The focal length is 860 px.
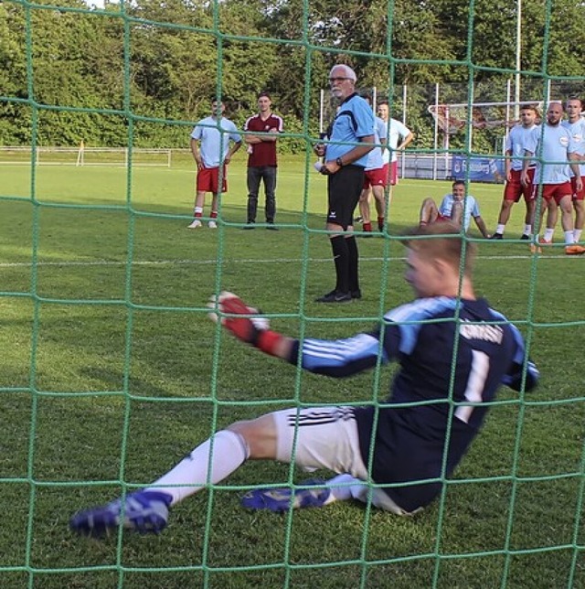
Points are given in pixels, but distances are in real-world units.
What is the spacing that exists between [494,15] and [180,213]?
21.0 m

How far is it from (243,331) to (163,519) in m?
0.55

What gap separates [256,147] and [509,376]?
331 inches

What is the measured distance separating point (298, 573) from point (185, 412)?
53.0 inches

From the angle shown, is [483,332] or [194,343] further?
[194,343]

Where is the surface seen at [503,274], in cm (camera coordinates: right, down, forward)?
(178, -17, 727)

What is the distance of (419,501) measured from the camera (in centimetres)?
265

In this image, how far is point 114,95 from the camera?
74.4 ft

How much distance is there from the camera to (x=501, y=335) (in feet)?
8.69

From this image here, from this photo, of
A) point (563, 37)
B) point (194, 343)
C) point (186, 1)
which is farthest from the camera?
point (563, 37)

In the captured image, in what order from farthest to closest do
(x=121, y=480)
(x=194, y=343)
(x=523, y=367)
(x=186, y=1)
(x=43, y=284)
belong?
(x=186, y=1), (x=43, y=284), (x=194, y=343), (x=523, y=367), (x=121, y=480)

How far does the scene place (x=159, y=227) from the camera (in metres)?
10.6

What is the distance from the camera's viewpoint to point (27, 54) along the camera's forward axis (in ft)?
6.78

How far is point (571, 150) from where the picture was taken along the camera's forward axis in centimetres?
915

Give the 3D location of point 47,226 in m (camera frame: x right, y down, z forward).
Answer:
(-2.92, -0.81, 10.28)

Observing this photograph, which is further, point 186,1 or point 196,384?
point 186,1

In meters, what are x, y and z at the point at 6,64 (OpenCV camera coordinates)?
(-6.14, -4.94, 18.53)

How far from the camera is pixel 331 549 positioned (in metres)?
2.52

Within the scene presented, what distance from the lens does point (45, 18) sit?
74.3 ft

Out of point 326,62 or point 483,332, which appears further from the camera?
point 326,62

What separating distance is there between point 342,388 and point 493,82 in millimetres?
20049

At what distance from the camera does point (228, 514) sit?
271 cm

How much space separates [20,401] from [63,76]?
16.5 m
